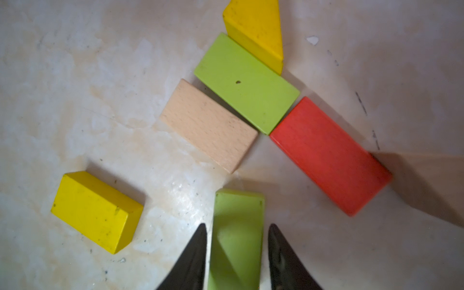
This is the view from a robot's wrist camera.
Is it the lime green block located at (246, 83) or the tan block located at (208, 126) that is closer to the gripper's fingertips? tan block
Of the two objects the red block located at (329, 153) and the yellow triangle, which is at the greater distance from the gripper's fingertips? yellow triangle
